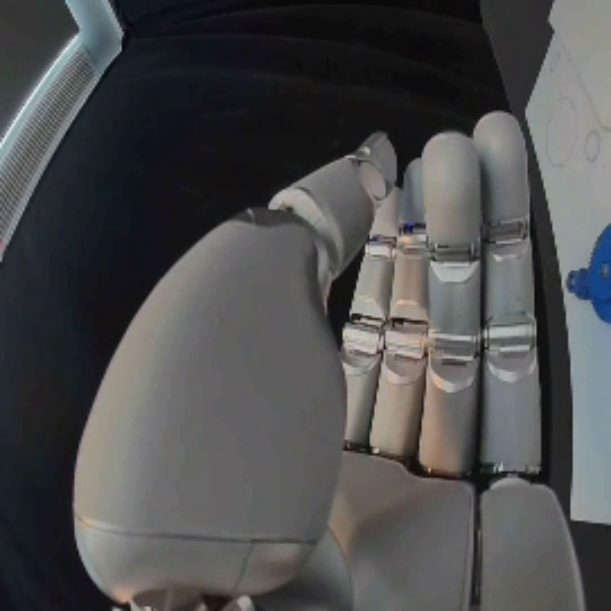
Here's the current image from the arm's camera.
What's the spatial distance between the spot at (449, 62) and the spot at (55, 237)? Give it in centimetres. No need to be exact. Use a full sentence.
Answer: The real-world distance between the spot at (449, 62) and the spot at (55, 237) is approximately 144 cm.
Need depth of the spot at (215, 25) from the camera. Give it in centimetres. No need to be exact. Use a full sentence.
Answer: The spot at (215, 25) appears at a camera distance of 114 cm.
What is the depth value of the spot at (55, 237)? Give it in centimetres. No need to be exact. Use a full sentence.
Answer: The distance from the camera to the spot at (55, 237) is 86 cm.
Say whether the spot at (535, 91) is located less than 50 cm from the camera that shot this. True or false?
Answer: true
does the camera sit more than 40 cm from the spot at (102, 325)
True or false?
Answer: true
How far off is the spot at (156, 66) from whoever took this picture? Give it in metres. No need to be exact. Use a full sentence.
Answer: The spot at (156, 66) lies at roughly 1.11 m from the camera.
